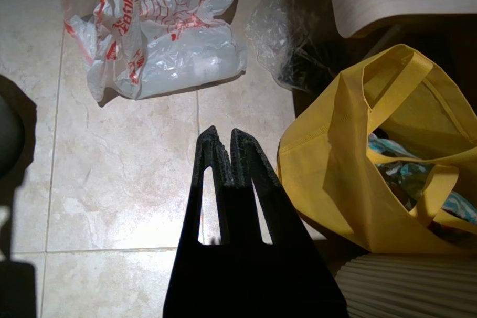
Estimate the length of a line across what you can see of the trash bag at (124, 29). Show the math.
True size ~ 34.2 cm
Edges: (68, 32), (227, 24)
Apparent size = sqrt((227 - 68)**2 + (32 - 24)**2) = 159 px
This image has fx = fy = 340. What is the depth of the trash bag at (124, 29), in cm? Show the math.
Depth = focal length * true size / apparent size = 340 * 34.2 / 159 = 73.1 cm
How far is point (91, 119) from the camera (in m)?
0.724
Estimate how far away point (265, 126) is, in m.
0.739
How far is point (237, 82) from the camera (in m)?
0.762
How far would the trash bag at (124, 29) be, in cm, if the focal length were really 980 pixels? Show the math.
Depth = focal length * true size / apparent size = 980 * 34.2 / 159 = 210.8 cm
